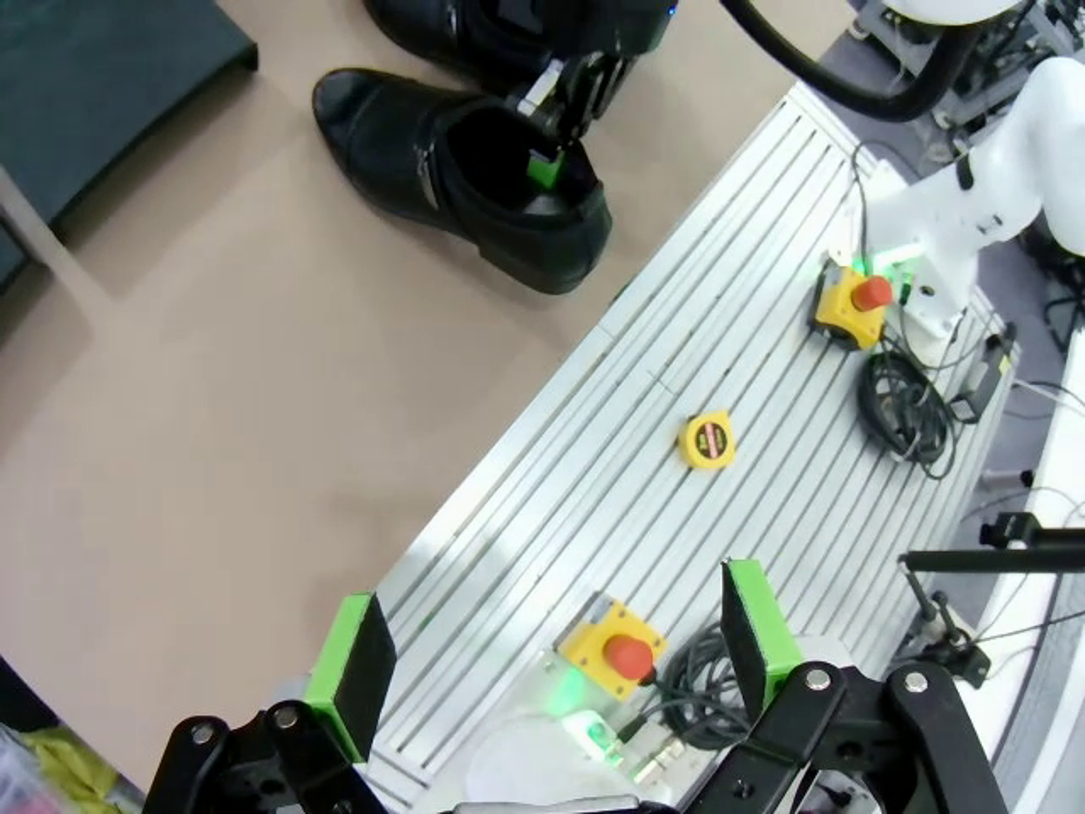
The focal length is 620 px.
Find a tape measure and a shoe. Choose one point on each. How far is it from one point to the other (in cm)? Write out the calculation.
Tape measure: pixel (706, 440), depth ≈ 63.9 cm
Shoe: pixel (434, 156), depth ≈ 37.3 cm
Gap in the image plane ≈ 31.0 cm
Depth gap = 63.9 - 37.3 = 26.6 cm
Distance = sqrt(gap in the image plane^2 + depth gap^2) = sqrt(31.0^2 + 26.6^2) = 40.8 cm
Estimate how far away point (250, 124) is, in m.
0.433
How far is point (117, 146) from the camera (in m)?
0.343
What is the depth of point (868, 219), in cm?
72.6
